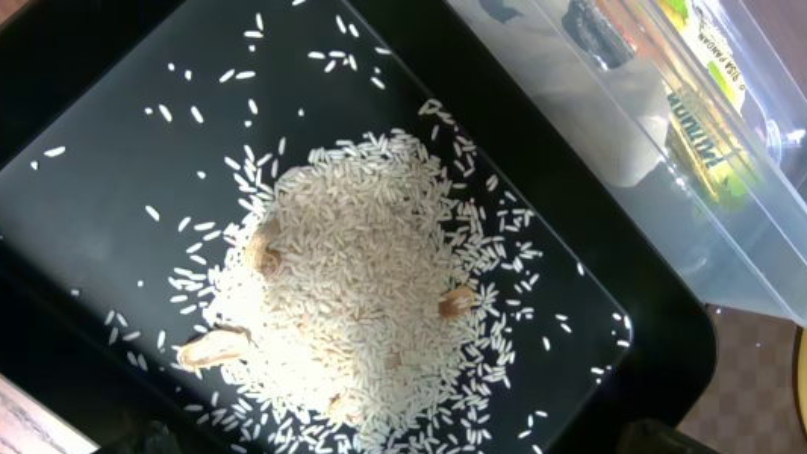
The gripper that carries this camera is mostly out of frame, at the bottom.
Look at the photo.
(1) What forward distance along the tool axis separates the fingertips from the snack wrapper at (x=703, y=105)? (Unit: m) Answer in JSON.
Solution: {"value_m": 0.073}
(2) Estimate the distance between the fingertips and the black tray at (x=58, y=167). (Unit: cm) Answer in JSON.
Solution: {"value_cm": 16.6}
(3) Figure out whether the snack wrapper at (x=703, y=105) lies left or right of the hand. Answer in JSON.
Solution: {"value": "right"}
